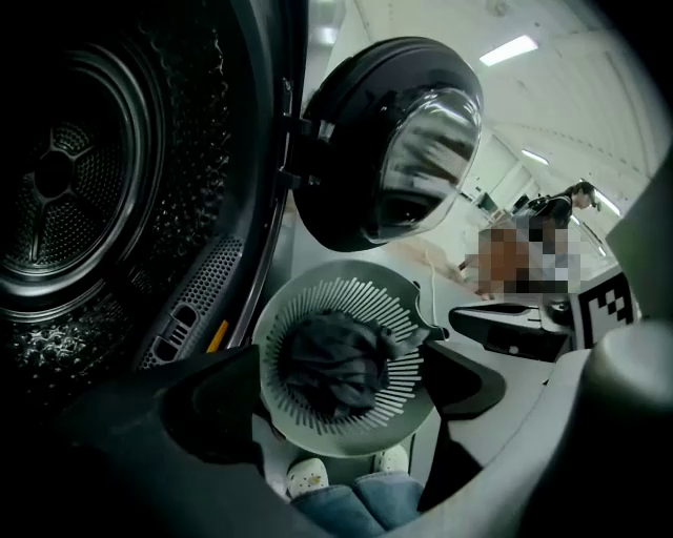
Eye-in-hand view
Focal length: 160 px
Query: Who's closer to the camera, the spot at pixel (434,304) or the spot at pixel (277,162)?
Result: spot at pixel (277,162)
Query: If I'm looking through this camera, how far away is the spot at pixel (196,259)? Measure in centimetres. Round it. Leave out the unit.
Result: 18
Query: Distance from the spot at pixel (400,158) to the spot at pixel (277,162)? Measure in centimetres. Round it. Leave out the unit.
Result: 16
Query: which one closer to camera, the spot at pixel (396,142) or the spot at pixel (375,200)?
Result: spot at pixel (396,142)
Query: how far away is the spot at pixel (200,298) from the camera in this shot
Measure in centimetres. Round it. Leave out the unit.
Result: 17
Query: How far away from the viewer does the spot at pixel (400,158) sit? Measure in centimetres. Round it. Leave out the unit.
Result: 18
